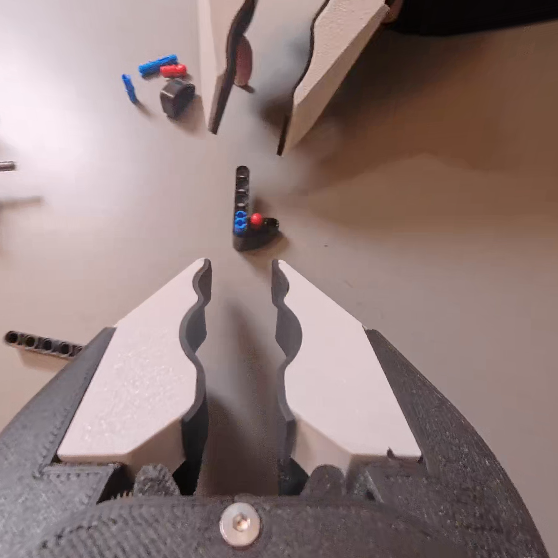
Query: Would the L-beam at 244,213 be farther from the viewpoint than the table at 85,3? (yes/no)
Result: No.
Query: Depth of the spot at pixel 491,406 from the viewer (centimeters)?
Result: ~16.5 cm.
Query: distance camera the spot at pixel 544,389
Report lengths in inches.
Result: ~6.7 in.
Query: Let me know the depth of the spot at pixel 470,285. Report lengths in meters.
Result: ~0.183 m.
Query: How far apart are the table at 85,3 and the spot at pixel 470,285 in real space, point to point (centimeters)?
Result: ~28.5 cm.
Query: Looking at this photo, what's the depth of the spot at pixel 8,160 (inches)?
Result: ~6.7 in.
